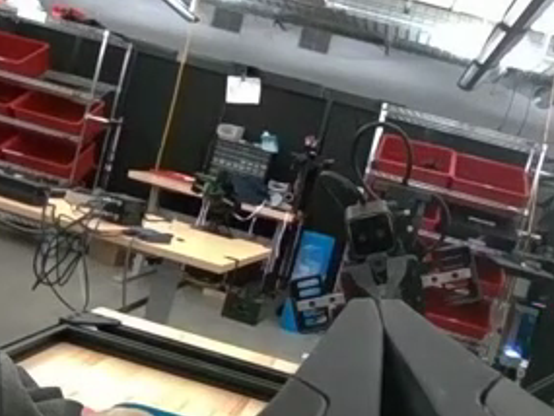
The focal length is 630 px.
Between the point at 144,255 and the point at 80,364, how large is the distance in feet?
4.534

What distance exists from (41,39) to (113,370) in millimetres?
5278

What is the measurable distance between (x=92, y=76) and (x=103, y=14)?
567 mm

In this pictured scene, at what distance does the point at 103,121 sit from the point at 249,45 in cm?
137.1

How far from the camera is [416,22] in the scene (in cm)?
497.8

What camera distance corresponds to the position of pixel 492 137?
5037 mm

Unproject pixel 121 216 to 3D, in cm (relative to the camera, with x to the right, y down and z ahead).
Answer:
(-57.8, 3.5, 241.1)

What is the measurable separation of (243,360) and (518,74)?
4905 mm

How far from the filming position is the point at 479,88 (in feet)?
16.921

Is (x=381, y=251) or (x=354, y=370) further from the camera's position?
(x=381, y=251)

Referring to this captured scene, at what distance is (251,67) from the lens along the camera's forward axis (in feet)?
17.671

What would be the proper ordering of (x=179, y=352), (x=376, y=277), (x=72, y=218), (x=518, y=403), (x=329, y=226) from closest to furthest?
(x=518, y=403), (x=376, y=277), (x=179, y=352), (x=72, y=218), (x=329, y=226)

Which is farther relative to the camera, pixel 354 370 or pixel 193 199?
pixel 193 199

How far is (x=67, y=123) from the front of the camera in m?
5.360

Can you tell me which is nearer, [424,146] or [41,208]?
[41,208]

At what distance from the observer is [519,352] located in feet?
13.791

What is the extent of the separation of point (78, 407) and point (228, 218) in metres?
4.658

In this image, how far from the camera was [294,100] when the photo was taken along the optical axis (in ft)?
17.357

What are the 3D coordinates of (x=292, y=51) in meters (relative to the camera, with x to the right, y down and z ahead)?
(0.142, -1.317, 5.358)

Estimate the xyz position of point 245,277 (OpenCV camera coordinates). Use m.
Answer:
(-0.115, 0.267, 2.437)

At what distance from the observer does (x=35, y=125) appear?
5.374 m

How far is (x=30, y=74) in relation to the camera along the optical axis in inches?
212.97

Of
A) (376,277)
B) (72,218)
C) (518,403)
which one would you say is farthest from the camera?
(72,218)
